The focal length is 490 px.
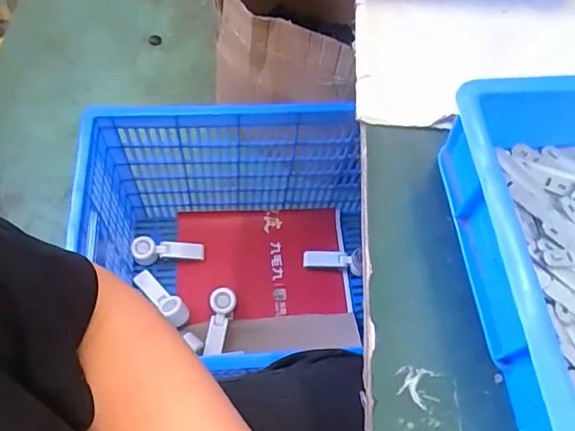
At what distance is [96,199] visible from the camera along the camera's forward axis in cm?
86.5

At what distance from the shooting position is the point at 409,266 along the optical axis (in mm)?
430

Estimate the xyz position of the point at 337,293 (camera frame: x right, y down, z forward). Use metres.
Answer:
(0.119, 0.188, 1.179)

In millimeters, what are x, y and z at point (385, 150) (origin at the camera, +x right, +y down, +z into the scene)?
(95, -63, 485)

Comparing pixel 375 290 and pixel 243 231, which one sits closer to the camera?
pixel 375 290

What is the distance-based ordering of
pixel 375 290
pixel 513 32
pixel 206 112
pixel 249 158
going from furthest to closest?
pixel 249 158 > pixel 206 112 > pixel 513 32 > pixel 375 290

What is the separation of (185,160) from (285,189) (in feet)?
0.878

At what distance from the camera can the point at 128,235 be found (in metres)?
1.100

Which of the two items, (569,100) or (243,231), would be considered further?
(243,231)

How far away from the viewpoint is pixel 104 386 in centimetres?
31.5

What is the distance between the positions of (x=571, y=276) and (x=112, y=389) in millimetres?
363

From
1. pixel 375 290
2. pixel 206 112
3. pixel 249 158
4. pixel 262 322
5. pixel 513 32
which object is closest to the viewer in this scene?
pixel 375 290

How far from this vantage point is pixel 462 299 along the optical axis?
0.418 metres

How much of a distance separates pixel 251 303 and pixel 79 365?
85.1cm

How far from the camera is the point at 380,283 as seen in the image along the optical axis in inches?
16.65

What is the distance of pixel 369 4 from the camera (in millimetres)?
574

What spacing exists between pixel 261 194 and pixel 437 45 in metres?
0.675

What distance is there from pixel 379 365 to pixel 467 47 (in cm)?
38.4

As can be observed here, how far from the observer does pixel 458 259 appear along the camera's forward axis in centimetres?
43.3

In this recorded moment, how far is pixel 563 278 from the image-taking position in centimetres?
40.8

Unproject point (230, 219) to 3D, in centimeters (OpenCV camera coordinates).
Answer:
(-14.2, 1.1, 121.6)

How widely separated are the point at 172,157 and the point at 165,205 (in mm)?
217

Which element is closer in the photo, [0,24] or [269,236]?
[269,236]
